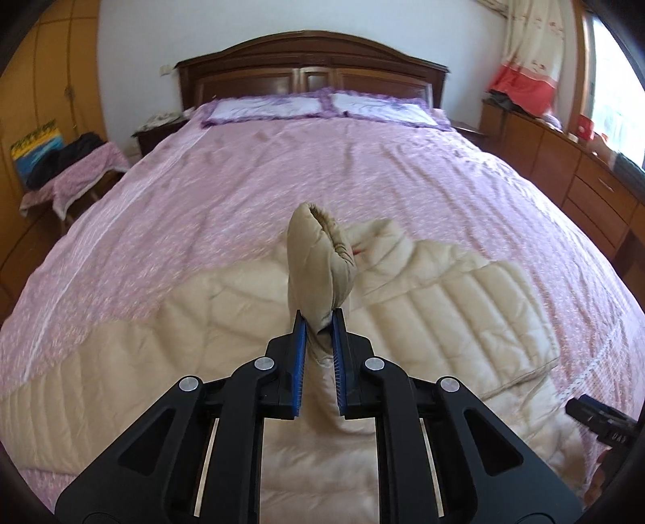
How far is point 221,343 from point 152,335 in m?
0.08

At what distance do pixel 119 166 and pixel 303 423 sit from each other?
1.74 metres

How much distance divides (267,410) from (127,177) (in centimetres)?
93.7

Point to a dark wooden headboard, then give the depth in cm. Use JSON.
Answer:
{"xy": [313, 64], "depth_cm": 132.9}

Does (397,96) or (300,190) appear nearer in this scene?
(300,190)

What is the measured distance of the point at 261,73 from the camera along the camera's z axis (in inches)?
51.19

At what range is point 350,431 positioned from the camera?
165mm

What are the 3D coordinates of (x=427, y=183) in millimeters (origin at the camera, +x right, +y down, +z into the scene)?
(275, -191, 564)

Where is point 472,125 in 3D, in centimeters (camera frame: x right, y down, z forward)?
(139.8, -121.3, 169.6)

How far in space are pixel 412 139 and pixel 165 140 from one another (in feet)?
3.78

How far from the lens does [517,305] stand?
0.736 feet

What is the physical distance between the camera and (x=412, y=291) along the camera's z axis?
0.25 metres

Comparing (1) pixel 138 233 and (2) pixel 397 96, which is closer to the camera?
(1) pixel 138 233

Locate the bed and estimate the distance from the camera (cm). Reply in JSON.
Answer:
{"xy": [323, 161], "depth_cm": 63.3}

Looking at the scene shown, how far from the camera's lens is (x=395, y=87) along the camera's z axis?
1.41m

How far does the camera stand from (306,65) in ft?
4.35

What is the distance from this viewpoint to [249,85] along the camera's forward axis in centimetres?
133.3

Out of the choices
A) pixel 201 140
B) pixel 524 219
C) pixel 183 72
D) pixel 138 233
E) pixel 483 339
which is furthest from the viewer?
pixel 183 72

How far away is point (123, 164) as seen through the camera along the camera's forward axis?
1129 mm
